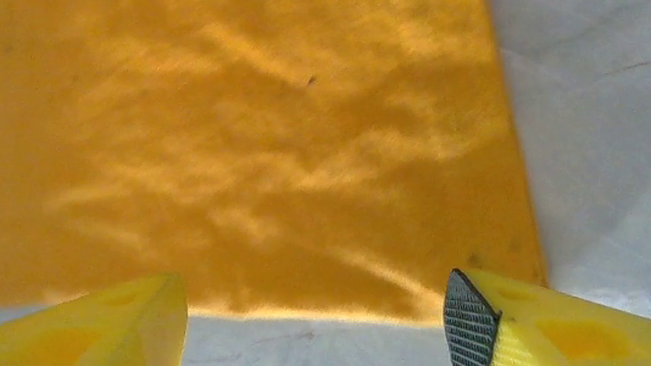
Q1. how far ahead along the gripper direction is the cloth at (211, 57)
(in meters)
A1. 0.077

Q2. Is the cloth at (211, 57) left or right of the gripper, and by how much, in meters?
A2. left 0.032

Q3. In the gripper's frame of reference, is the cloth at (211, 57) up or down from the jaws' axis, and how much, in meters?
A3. up 0.021

